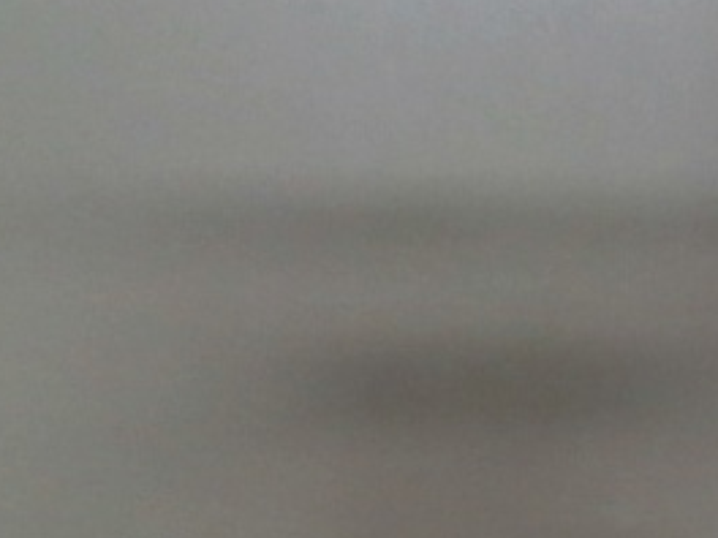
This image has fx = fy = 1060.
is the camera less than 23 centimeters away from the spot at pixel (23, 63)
no

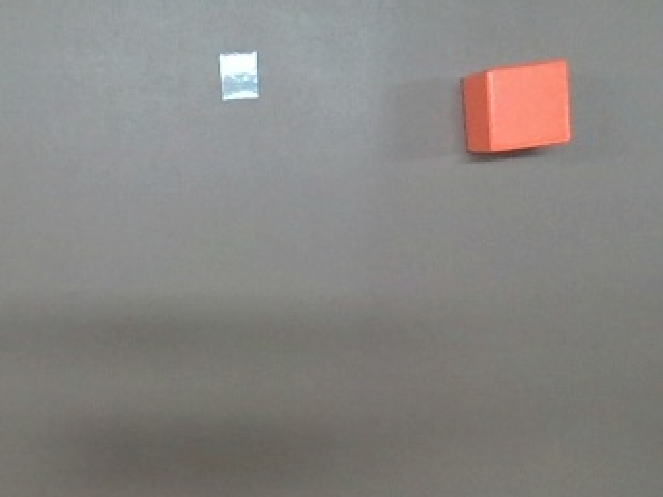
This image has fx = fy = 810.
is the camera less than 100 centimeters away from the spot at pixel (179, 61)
yes

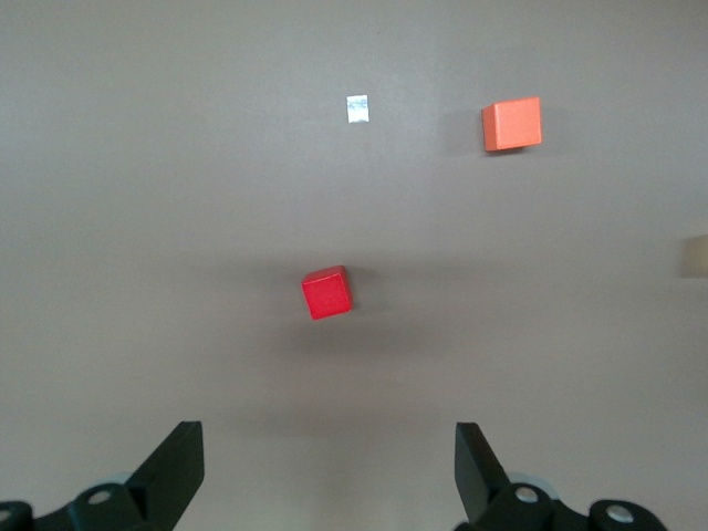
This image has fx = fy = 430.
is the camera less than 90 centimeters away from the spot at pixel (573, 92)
yes

